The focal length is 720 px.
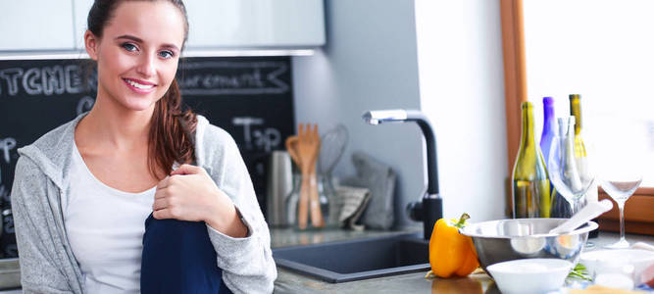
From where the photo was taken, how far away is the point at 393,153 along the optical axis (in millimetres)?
2057

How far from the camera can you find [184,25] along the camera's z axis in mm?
1473

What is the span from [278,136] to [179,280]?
1.50 metres

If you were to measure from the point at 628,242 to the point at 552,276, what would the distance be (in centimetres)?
59

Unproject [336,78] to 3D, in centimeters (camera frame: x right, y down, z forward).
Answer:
(3, -22, 237)

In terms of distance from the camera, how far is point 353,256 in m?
1.85

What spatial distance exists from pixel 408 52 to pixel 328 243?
1.83ft

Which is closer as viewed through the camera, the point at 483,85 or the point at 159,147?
the point at 159,147

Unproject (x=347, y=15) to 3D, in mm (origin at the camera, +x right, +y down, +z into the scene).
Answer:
(64, -408, 2234)

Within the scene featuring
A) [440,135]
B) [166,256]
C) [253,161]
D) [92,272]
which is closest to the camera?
[166,256]

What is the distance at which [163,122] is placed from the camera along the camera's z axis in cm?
153

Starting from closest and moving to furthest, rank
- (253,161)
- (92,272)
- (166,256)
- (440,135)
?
1. (166,256)
2. (92,272)
3. (440,135)
4. (253,161)

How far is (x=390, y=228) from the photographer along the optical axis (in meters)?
2.03

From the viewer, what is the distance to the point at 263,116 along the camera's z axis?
2633 millimetres

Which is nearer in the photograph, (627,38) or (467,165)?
(627,38)

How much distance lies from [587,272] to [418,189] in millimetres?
843

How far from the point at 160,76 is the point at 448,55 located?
0.86 metres

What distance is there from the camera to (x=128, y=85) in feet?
4.58

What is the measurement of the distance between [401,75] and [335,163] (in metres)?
0.43

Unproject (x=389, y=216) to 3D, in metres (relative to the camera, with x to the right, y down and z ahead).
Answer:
(0.18, 0.19, 2.02)

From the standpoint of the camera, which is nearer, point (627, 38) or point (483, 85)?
point (627, 38)

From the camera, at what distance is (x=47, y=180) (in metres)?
1.37

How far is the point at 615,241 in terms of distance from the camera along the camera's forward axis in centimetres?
154
